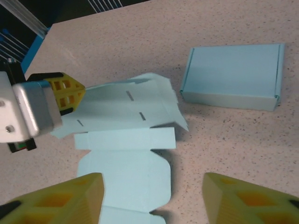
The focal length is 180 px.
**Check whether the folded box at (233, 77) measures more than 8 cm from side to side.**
yes

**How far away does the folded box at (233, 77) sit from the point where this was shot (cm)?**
30.1

